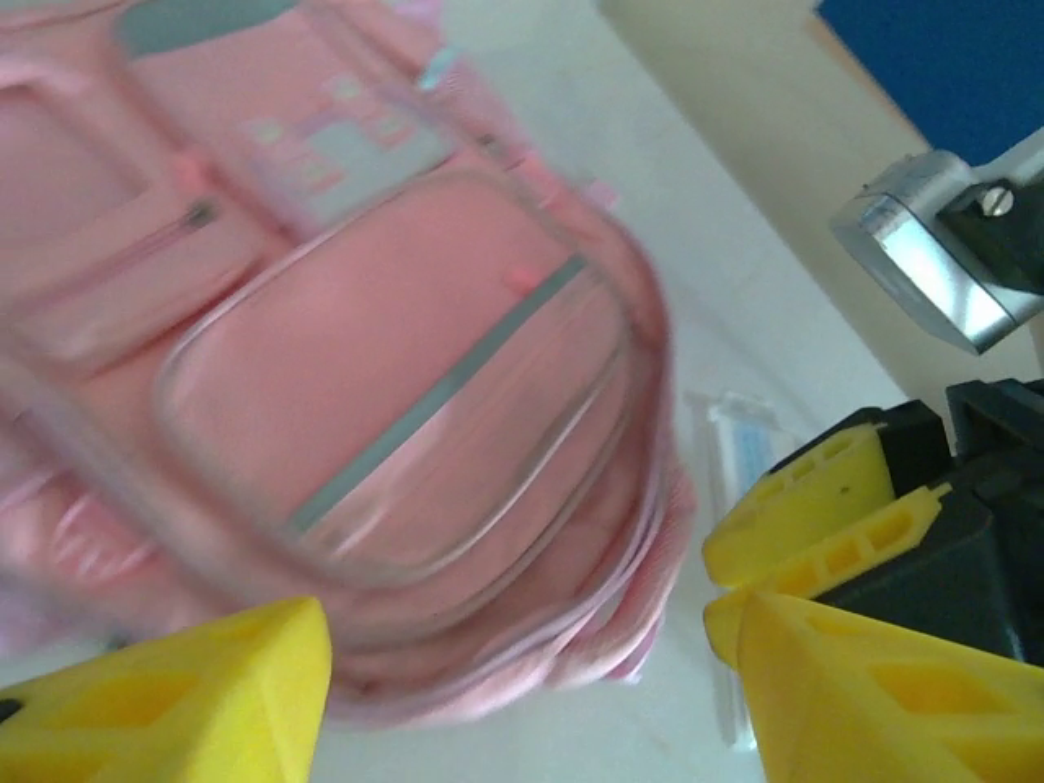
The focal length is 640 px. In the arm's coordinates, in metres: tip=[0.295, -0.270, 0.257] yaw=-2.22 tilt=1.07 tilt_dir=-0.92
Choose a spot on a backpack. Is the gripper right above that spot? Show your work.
Backpack: at (331, 351)
Spot straight below the gripper: (334, 711)
Offset right in the picture ~ -0.022 m
Offset up in the picture ~ 0.146 m
Picture right, in the arm's axes = (cos(yaw), sin(yaw)) = (cos(-2.22), sin(-2.22)) = (-0.605, -0.797)
Picture up, in the arm's axes = (-sin(yaw), cos(yaw)) = (0.797, -0.605)
Move = offset right * picture right + offset up * picture up = -0.022 * (-0.605, -0.797) + 0.146 * (0.797, -0.605) = (0.130, -0.071) m
Target = tip + move = (0.295, -0.270) + (0.130, -0.071) = (0.425, -0.341) m
Length of the move = sqrt(0.130**2 + (-0.071)**2) = 0.148 m
Lined up (within 0.02 m)? 0.148 >= 0.02, so no
